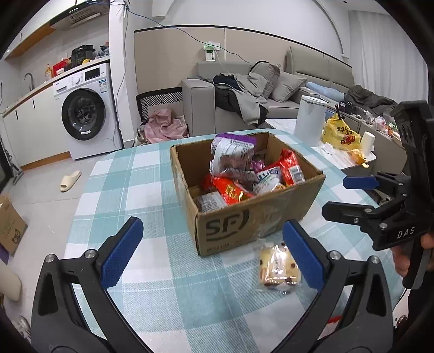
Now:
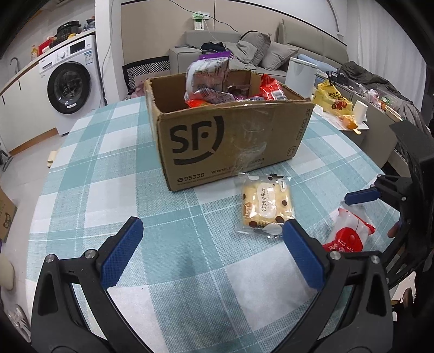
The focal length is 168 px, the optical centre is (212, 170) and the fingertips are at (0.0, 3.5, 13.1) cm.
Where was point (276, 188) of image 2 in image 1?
[287, 253]
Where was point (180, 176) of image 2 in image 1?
[209, 247]
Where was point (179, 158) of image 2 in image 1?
[211, 237]
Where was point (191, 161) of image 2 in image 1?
[220, 238]
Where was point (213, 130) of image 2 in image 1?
[240, 218]
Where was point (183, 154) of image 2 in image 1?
[214, 235]
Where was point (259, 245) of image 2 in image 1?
[271, 298]
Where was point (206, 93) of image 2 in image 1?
[231, 173]
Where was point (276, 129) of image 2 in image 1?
[291, 205]
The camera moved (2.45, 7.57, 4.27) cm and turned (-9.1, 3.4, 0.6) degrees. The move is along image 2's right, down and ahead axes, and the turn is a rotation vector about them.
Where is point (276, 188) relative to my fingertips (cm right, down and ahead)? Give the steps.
In image 1: (287, 253)
Lens distortion: too large to triangulate
Depth ≈ 21.4 cm
Right of the camera ≈ 8.7 cm
Down from the camera ≈ 2.5 cm
Offset = (right, down, depth) - fingertips = (8.7, 2.5, 21.4) - (0.0, 3.5, 13.1) = (8.7, -1.0, 8.3) cm
If I closed now, would that point be between the fingertips? no
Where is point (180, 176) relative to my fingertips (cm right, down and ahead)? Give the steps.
In image 1: (209, 247)
Lens distortion: too large to triangulate
Depth ≈ 22.1 cm
Right of the camera = (x - centre x) × depth / focal length = (180 - 212) × 22.1 / 168 = -4.2 cm
Down from the camera = (y - centre y) × depth / focal length = (176 - 170) × 22.1 / 168 = 0.8 cm
Offset = (right, down, depth) - fingertips = (-4.2, 0.8, 22.1) - (0.0, 3.5, 13.1) = (-4.2, -2.7, 9.0) cm
If I closed now, would that point be between the fingertips? no
